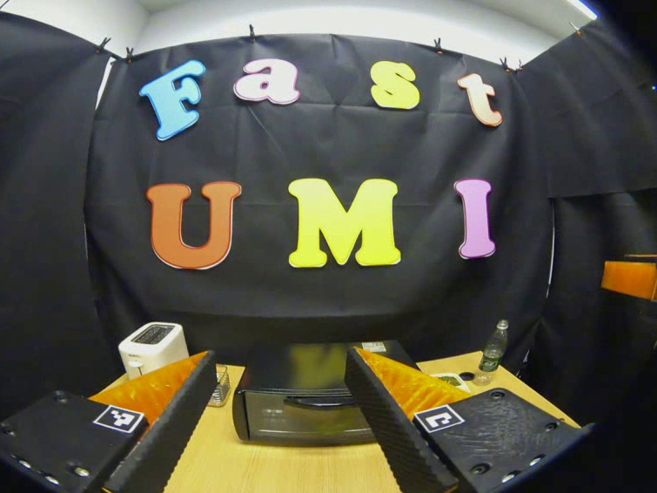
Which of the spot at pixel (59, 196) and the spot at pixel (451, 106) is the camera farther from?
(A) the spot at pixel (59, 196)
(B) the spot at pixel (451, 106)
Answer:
B
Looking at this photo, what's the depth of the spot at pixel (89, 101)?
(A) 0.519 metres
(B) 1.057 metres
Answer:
A
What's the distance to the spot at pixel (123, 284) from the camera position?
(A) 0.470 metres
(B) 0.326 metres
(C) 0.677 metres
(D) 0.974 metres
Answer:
C
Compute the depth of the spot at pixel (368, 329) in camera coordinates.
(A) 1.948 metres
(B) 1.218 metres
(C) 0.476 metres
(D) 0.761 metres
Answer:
D
